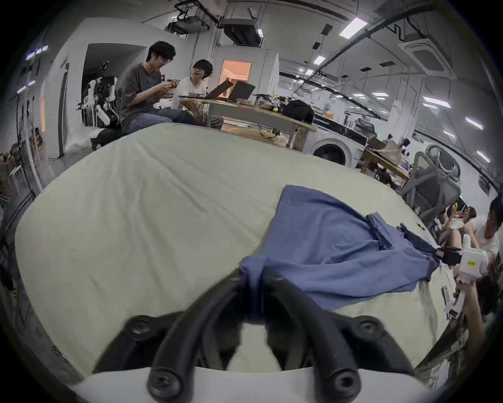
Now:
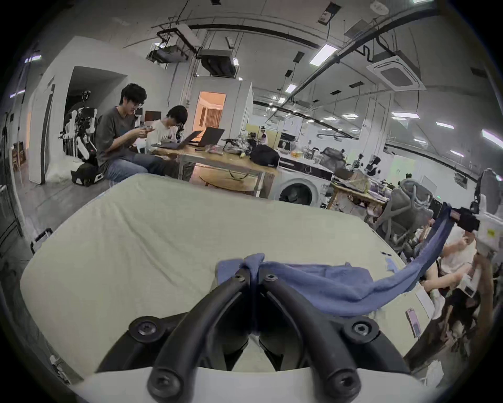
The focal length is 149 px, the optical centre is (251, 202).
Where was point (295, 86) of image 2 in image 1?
[323, 58]
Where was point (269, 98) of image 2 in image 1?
[295, 70]
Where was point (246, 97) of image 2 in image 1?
[272, 66]
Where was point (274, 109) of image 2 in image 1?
[301, 82]
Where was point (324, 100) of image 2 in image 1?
[354, 76]
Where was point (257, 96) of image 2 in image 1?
[283, 67]
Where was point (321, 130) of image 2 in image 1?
[349, 107]
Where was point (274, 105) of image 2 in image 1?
[301, 77]
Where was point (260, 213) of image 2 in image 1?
[298, 159]
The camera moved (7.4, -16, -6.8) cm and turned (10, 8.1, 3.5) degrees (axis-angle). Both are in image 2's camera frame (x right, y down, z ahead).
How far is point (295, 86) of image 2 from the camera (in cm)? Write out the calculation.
Match in image 1: (323, 58)
Lens distortion: too large to triangulate
Depth by eye ≈ 485.9 cm
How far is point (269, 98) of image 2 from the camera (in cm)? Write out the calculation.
Match in image 1: (295, 70)
Lens distortion: too large to triangulate
Depth by eye ≈ 677.9 cm
